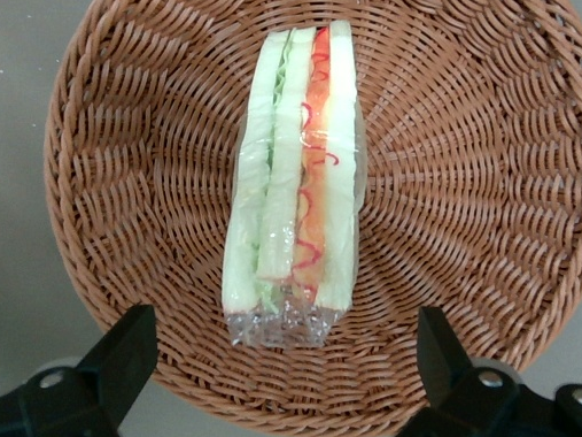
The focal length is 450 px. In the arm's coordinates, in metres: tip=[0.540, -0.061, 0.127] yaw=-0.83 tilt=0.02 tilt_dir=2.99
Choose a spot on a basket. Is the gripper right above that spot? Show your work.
Basket: pixel (504, 166)
Where the gripper would land: (290, 313)
Gap right in the picture: about 0.120 m
Gap up in the picture: about 0.034 m
Picture right, in the arm's axes = (cos(yaw), sin(yaw)) = (cos(-0.83), sin(-0.83)) = (0.675, -0.738)
Picture up, in the arm's axes = (-sin(yaw), cos(yaw)) = (0.738, 0.675)
Move = gap right * picture right + gap up * picture up = 0.120 * (0.675, -0.738) + 0.034 * (0.738, 0.675) = (0.106, -0.066) m
Target = tip + move = (0.540, -0.061) + (0.106, -0.066) = (0.646, -0.127) m
Length of the move = sqrt(0.106^2 + (-0.066)^2) = 0.125 m
Lined up (within 0.02 m)? 0.125 >= 0.02, so no
